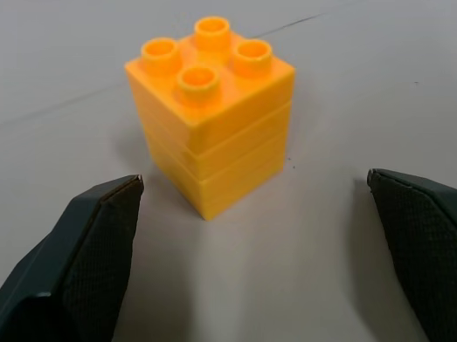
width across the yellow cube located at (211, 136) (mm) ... 47
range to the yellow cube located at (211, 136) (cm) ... 8.2
